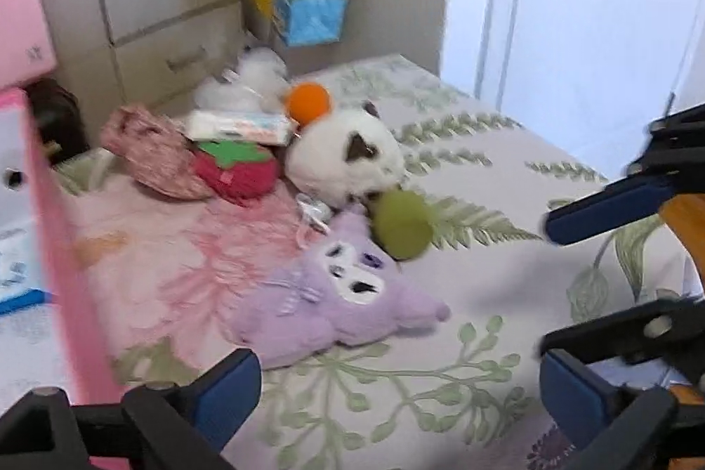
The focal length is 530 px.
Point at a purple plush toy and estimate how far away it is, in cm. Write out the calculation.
Location: (344, 291)
Edge pixels: (277, 367), (396, 263)
Apparent span = √((396 - 277)² + (367 - 263)²) = 158 px
Real span ≈ 9.2 cm
Distance from the camera = focal length × real span / apparent span = 530 × 9.2 / 158 = 30.9 cm
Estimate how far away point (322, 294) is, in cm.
28.9
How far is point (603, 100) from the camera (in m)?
1.163
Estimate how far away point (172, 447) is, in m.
0.073
